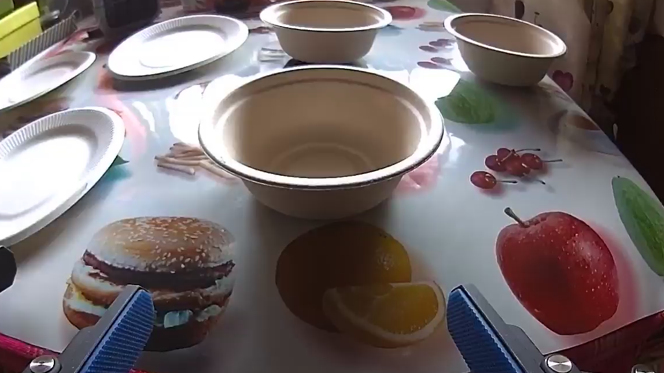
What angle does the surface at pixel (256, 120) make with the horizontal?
57°.
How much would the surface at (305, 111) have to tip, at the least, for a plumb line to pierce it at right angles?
53°.
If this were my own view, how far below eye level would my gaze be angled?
42°.
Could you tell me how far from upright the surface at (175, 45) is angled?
82°.
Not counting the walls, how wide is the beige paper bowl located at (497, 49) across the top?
115 mm.
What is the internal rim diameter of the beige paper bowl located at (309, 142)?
122 mm.
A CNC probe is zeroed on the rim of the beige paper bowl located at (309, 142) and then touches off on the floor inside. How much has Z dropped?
47 mm.
